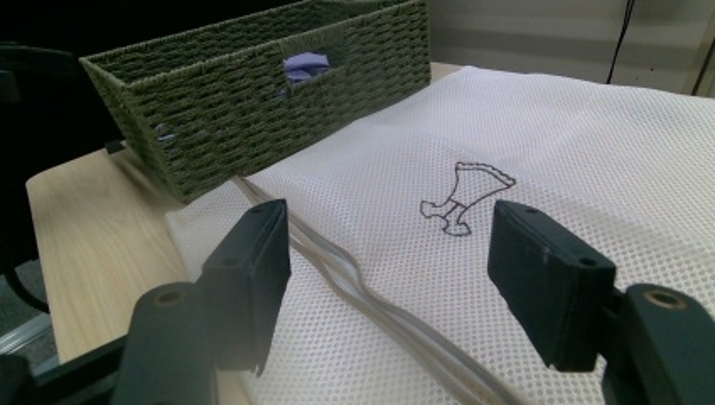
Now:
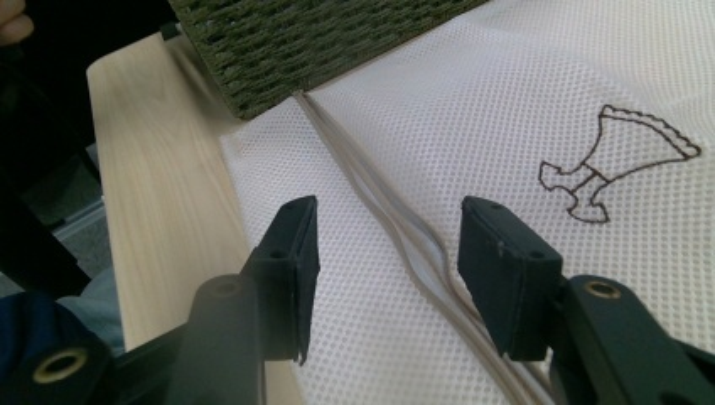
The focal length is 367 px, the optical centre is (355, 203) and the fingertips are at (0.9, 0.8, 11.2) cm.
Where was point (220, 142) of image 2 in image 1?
[166, 218]
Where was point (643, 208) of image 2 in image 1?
[489, 220]
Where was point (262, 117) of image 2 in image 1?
[204, 197]
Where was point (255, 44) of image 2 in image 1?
[199, 141]
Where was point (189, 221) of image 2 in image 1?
[136, 285]
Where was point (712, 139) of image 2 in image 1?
[521, 174]
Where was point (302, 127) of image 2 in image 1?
[239, 200]
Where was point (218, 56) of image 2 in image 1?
[167, 150]
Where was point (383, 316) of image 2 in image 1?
[324, 333]
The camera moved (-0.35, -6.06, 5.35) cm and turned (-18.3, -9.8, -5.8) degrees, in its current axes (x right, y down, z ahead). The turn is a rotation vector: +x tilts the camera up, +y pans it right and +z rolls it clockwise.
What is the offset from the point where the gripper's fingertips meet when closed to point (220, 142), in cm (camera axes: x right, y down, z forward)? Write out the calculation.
Same point in image 1: (166, 218)
Lens distortion: small
Without the rotation = (166, 218) rotated by (18.3, 9.8, 5.8) degrees = (239, 85)
Disparity in y = 85 - 142 = -57 px
Pixels from centre = 85 - 203 = -118 px
Depth = (focal length * move down - pixels from centre * move ahead) / disparity = (367 * (-6.06) - (-118) * 5.35) / (-57) = (-2224.02 - (-631.3)) / (-57) = -1592.72 / (-57) = 27.9 cm
Right of the camera = (x - centre x) * depth / focal length = (220 - 355) * 27.9 / 367 = -10.3 cm
Down from the camera = (y - centre y) * depth / focal length = (142 - 203) * 27.9 / 367 = -4.6 cm
From the fingertips = (right, down, depth) - fingertips = (-10.3, -4.6, 27.9) - (0.9, 0.8, 11.2) = (-11.2, -5.4, 16.7) cm
Would the fingertips close on that exact spot? no
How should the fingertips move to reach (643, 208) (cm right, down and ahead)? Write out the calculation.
Same point in image 1: (489, 220)
Lens distortion: small
Without the rotation = (489, 220) rotated by (18.3, 9.8, 5.8) degrees = (576, 115)
Disparity in y = 115 - 208 = -93 px
Pixels from centre = 115 - 203 = -88 px
Depth = (focal length * move down - pixels from centre * move ahead) / disparity = (367 * (-6.06) - (-88) * 5.35) / (-93) = (-2224.02 - (-470.8)) / (-93) = -1753.22 / (-93) = 18.9 cm
Right of the camera ~ 15.0 cm
Down from the camera ~ 0.3 cm
From the fingertips = (right, down, depth) - fingertips = (15.0, 0.3, 18.9) - (0.9, 0.8, 11.2) = (14.1, -0.5, 7.7) cm
Would the fingertips close on that exact spot? no
